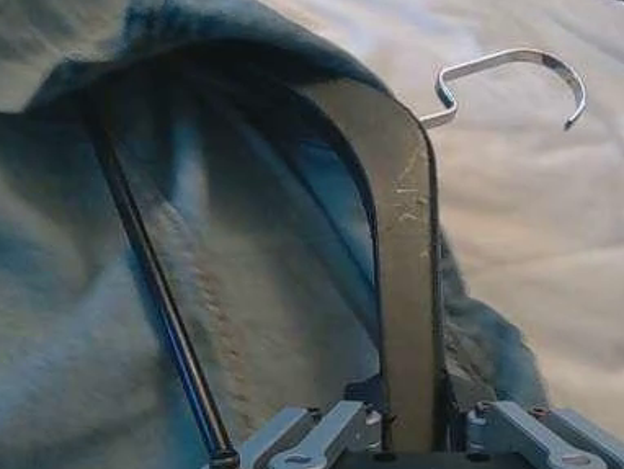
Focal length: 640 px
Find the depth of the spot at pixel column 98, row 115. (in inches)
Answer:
11.9 inches
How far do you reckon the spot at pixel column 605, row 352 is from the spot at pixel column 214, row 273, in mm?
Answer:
245 millimetres
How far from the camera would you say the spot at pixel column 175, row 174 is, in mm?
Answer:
299 millimetres
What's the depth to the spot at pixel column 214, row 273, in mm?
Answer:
279 millimetres
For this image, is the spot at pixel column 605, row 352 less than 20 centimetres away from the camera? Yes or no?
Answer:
No
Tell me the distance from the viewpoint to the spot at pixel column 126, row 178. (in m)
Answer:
0.288 metres
